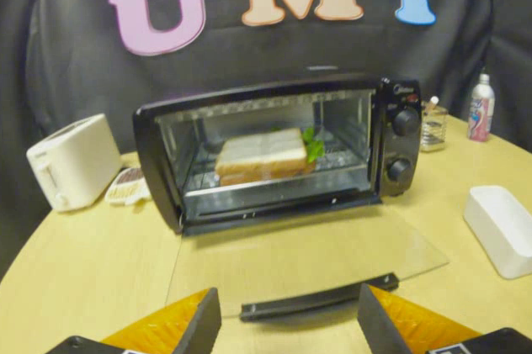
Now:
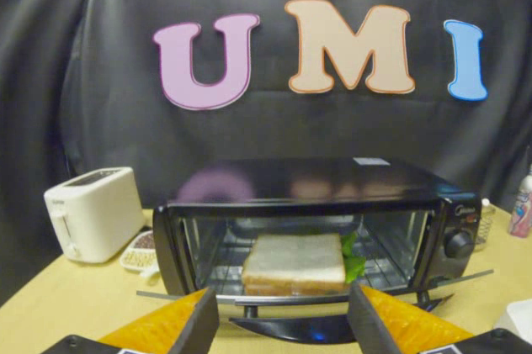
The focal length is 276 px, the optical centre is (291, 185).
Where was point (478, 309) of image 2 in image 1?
[445, 199]
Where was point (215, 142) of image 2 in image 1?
[177, 81]
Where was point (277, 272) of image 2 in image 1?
[246, 159]
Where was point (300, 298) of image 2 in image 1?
[270, 182]
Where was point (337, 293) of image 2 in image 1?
[303, 172]
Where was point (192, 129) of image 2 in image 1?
[155, 72]
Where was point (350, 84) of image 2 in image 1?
[300, 14]
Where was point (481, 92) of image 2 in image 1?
[430, 17]
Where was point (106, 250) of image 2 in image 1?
[91, 192]
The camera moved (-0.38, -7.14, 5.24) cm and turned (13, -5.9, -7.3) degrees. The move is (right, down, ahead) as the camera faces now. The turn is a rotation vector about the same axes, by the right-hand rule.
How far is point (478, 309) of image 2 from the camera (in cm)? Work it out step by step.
Same point in image 1: (445, 199)
Lens distortion: too large to triangulate
Depth: about 29.9 cm
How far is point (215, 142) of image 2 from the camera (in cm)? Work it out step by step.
Same point in image 1: (177, 81)
Lens distortion: too large to triangulate
Depth: about 72.4 cm
